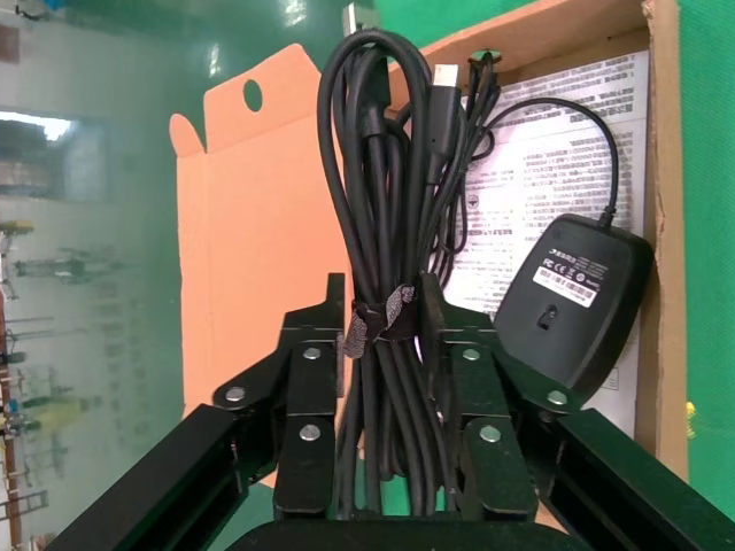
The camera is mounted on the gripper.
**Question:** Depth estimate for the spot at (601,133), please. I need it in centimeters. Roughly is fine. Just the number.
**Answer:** 24

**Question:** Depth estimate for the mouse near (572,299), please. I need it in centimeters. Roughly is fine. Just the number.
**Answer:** 24

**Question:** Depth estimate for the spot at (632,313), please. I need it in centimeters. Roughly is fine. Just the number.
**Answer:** 23

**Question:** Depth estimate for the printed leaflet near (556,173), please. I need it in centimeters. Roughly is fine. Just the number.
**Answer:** 26

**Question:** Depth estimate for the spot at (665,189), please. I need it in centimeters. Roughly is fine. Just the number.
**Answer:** 20

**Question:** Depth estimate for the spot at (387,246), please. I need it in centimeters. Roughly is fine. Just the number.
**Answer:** 15

